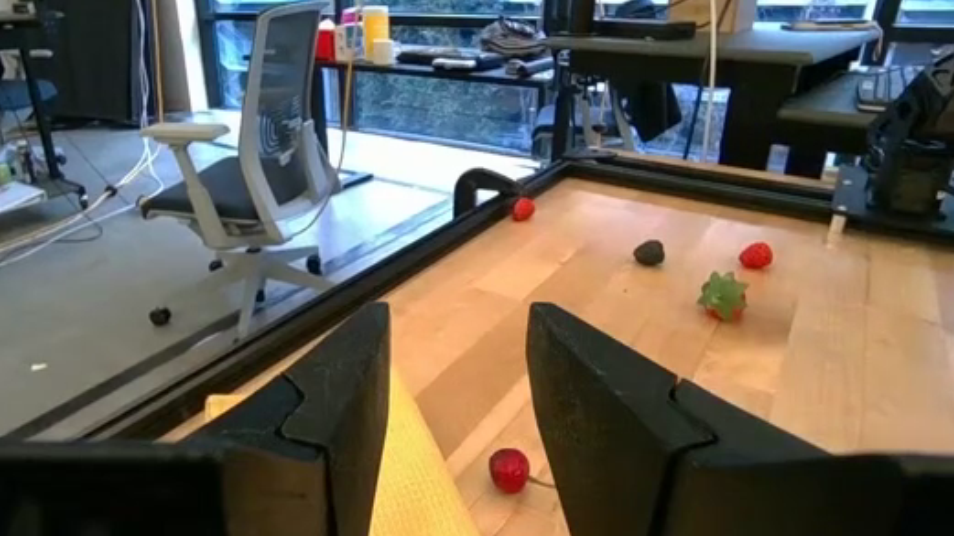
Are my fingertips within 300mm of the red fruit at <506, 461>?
Yes.
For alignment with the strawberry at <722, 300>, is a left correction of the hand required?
No.
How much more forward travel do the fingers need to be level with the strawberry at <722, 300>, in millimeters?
Around 322mm.
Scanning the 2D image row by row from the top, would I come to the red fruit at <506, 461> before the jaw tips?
No.
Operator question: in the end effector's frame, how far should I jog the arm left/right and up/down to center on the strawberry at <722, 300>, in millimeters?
Right by 237mm / down by 159mm.
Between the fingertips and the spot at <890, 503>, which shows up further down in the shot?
The spot at <890, 503>.
